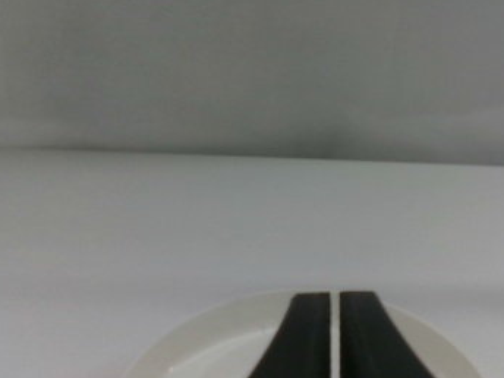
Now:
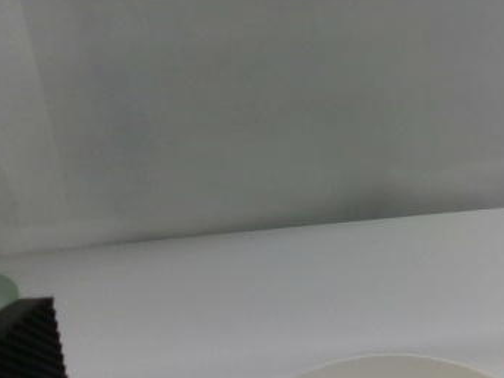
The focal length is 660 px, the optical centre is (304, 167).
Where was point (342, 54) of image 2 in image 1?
out of view
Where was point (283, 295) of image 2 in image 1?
[225, 222]
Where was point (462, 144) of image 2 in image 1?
[423, 95]
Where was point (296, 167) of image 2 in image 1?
[254, 96]
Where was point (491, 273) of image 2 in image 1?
[435, 225]
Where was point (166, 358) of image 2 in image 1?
[97, 269]
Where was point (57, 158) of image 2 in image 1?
[1, 50]
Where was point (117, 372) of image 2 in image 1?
[45, 278]
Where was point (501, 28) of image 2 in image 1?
out of view
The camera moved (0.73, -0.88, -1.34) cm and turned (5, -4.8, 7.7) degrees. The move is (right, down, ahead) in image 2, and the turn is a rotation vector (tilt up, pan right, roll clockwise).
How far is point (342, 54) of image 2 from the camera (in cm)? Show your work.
Same point in image 1: out of view, so can't triangulate
Estimated depth: about 58.1 cm
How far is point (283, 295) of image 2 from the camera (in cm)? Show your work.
Same point in image 1: (225, 222)
Lens distortion: small
Without the rotation = (225, 222) rotated by (-5, 4.8, -7.7) degrees = (292, 286)
Shift in x = 292 - 283 = 9 px, too small to triangulate
Estimated depth: about 51.8 cm
